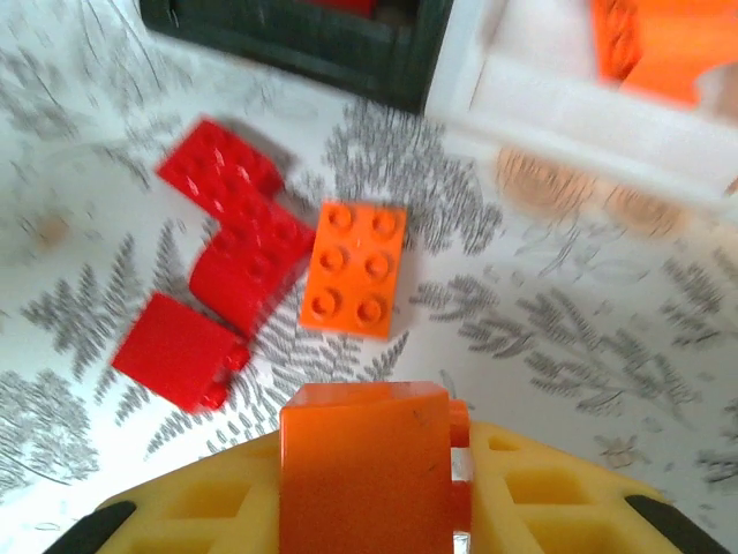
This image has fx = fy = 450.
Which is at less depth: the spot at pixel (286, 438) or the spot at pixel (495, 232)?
The nearer one is the spot at pixel (286, 438).
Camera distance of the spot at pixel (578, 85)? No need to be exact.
I'd estimate 14 cm.
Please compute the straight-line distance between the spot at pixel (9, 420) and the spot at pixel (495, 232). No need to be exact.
About 21 cm apart.
